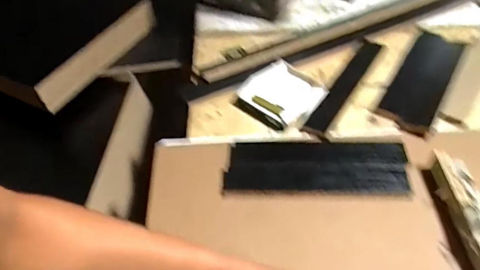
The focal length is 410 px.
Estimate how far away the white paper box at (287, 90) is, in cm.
79.0
